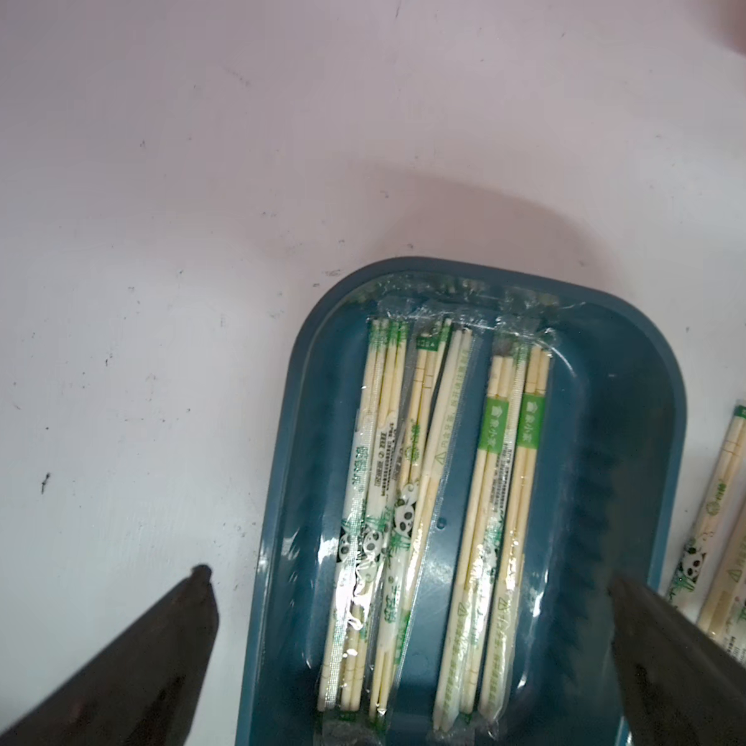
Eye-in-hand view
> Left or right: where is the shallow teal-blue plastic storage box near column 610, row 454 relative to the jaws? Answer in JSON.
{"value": "right"}
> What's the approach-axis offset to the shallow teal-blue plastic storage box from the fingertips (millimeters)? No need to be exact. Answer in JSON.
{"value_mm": 104}
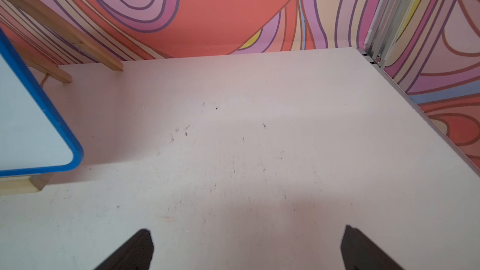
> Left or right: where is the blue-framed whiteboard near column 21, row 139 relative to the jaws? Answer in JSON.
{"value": "left"}
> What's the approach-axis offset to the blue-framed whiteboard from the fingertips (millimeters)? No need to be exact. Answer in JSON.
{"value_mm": 68}
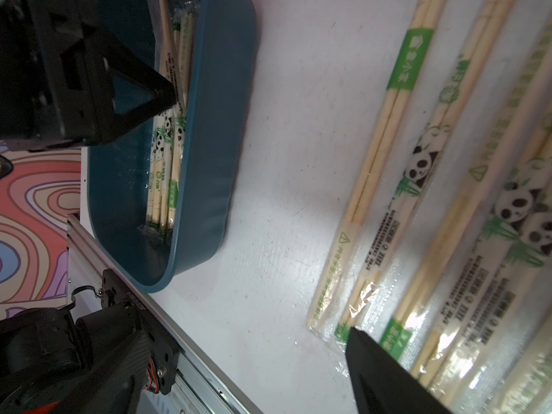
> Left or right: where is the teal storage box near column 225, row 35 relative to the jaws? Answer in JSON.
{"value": "left"}
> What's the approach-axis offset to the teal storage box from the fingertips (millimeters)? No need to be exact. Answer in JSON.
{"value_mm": 119}
